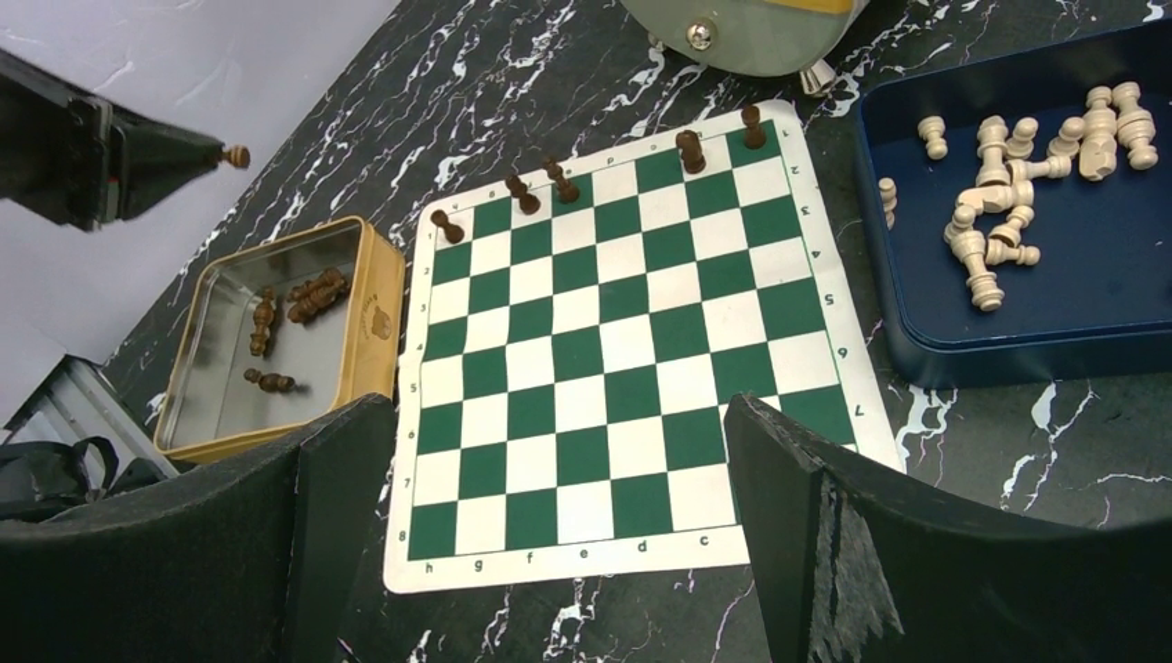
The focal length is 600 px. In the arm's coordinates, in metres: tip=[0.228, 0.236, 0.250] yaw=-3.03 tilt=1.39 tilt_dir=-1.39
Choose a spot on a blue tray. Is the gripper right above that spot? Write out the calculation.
Blue tray: pixel (1104, 339)
Going straight down, the gripper lands at: (721, 553)
Offset right in the picture: about 0.196 m
Offset up in the picture: about 0.074 m
Picture right, in the arm's axes = (cos(yaw), sin(yaw)) = (cos(-3.03), sin(-3.03)) = (-0.994, -0.111)
Picture up, in the arm's axes = (-sin(yaw), cos(yaw)) = (0.111, -0.994)
Move = offset right * picture right + offset up * picture up = 0.196 * (-0.994, -0.111) + 0.074 * (0.111, -0.994) = (-0.187, -0.095) m
Target = tip + move = (0.228, 0.236) + (-0.187, -0.095) = (0.041, 0.141) m
Length of the move = sqrt((-0.187)^2 + (-0.095)^2) = 0.210 m
Lined up (within 0.02 m)? 0.210 >= 0.02, so no
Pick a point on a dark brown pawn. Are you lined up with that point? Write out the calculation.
Dark brown pawn: pixel (686, 138)
Going straight down, the gripper lands at: (721, 553)
Offset right in the picture: about 0.016 m, ignoring height (the point only appears left of the landing spot because of the viewpoint)
Offset up in the picture: about 0.279 m
Picture right, in the arm's axes = (cos(yaw), sin(yaw)) = (cos(-3.03), sin(-3.03)) = (-0.994, -0.111)
Picture up, in the arm's axes = (-sin(yaw), cos(yaw)) = (0.111, -0.994)
Move = offset right * picture right + offset up * picture up = 0.016 * (-0.994, -0.111) + 0.279 * (0.111, -0.994) = (0.015, -0.279) m
Target = tip + move = (0.228, 0.236) + (0.015, -0.279) = (0.243, -0.043) m
Length of the move = sqrt(0.015^2 + (-0.279)^2) = 0.279 m
Lined up (within 0.02 m)? 0.279 >= 0.02, so no
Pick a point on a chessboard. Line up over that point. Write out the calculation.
Chessboard: pixel (624, 304)
Going straight down, the gripper lands at: (721, 553)
Offset right in the picture: about -0.048 m
Offset up in the picture: about 0.174 m
Picture right, in the arm's axes = (cos(yaw), sin(yaw)) = (cos(-3.03), sin(-3.03)) = (-0.994, -0.111)
Picture up, in the arm's axes = (-sin(yaw), cos(yaw)) = (0.111, -0.994)
Move = offset right * picture right + offset up * picture up = -0.048 * (-0.994, -0.111) + 0.174 * (0.111, -0.994) = (0.067, -0.168) m
Target = tip + move = (0.228, 0.236) + (0.067, -0.168) = (0.295, 0.068) m
Length of the move = sqrt(0.067^2 + (-0.168)^2) = 0.181 m
Lined up before moving (within 0.02 m)? 0.181 >= 0.02, so no
